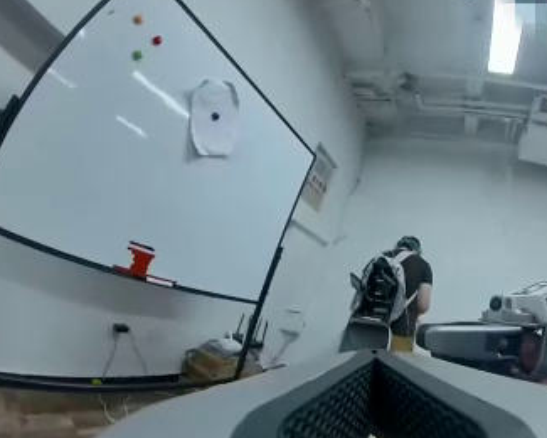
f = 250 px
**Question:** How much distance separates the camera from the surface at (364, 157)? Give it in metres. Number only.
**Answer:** 3.0

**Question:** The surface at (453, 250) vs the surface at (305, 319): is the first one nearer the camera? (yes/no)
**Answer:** Yes

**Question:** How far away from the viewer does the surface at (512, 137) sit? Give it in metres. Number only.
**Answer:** 1.8

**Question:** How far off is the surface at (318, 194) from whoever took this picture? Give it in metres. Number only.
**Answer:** 2.5

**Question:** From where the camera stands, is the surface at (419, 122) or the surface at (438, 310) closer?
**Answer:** surface at (438, 310)

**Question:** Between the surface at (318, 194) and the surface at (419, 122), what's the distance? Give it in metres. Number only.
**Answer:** 1.5

